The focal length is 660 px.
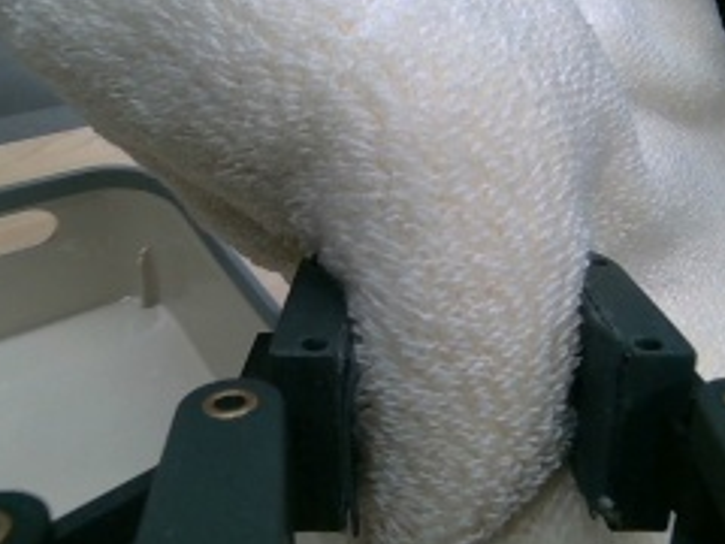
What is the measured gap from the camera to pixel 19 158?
47.4 cm

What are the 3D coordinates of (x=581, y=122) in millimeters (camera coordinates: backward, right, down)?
(-95, 32, -22)

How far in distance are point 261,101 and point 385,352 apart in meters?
0.034

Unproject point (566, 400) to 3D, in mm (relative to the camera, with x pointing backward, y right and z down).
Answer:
(-85, 27, 17)

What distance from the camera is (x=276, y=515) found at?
0.055 meters

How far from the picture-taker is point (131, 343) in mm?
360

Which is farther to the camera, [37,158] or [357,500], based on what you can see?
[37,158]

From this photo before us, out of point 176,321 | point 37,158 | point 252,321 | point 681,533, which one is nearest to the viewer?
point 681,533

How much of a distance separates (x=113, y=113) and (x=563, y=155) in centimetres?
5.9

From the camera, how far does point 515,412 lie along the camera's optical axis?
8.1 centimetres

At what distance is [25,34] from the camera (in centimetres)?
7.9

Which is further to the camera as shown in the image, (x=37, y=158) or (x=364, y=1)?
(x=37, y=158)

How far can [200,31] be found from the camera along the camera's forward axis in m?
0.077

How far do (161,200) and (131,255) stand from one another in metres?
0.042

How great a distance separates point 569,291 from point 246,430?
0.046 meters

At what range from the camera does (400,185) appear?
0.081 metres

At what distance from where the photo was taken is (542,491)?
0.281 feet

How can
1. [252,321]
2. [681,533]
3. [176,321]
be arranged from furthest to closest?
[176,321]
[252,321]
[681,533]

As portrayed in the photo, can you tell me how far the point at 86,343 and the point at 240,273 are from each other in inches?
4.77

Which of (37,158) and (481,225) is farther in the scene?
(37,158)

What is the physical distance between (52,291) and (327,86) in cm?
31.6

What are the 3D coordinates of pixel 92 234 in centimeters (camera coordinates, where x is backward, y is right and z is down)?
(-34.4, -14.0, -2.0)

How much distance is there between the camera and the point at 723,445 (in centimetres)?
6.2
